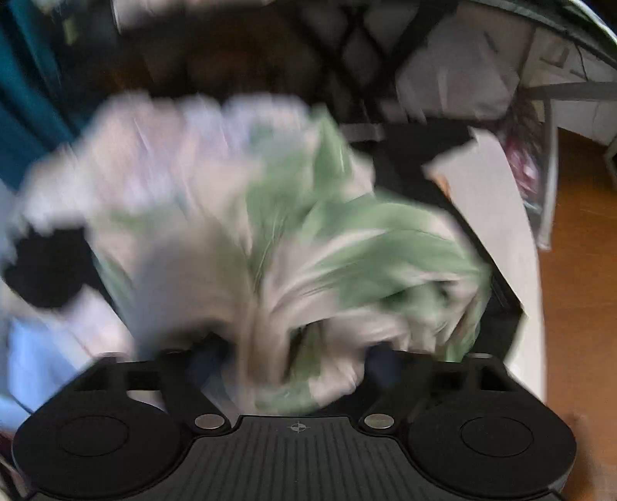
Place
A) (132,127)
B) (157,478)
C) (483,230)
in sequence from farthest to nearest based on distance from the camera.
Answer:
(132,127) → (483,230) → (157,478)

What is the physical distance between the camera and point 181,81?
0.628 meters

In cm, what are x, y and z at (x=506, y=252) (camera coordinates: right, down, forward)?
(25.4, -2.2, 28.5)

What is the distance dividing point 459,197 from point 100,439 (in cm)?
38.9

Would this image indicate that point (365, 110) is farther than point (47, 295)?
Yes

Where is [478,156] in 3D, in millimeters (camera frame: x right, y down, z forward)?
(256, -161, 327)

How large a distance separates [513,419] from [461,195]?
337mm

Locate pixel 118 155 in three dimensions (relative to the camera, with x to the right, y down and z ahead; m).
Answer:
(-0.312, -0.203, 0.413)

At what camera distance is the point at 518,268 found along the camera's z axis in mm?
276

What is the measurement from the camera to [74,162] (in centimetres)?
39.7

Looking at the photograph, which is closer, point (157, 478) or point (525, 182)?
point (157, 478)

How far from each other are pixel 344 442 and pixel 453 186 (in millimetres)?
360

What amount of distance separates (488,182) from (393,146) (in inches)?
5.53

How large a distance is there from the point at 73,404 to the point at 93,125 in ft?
1.958

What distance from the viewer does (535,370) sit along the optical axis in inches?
9.43

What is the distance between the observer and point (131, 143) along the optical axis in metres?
0.411

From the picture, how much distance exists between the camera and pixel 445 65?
1.519ft

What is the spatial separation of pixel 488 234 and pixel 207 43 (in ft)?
2.447

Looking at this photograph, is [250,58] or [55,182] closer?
[55,182]

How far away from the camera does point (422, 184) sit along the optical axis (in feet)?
1.032

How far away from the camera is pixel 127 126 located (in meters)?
0.407

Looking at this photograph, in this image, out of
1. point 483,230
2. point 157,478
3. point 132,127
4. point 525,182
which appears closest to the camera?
point 157,478

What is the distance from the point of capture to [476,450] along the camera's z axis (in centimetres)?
4.3
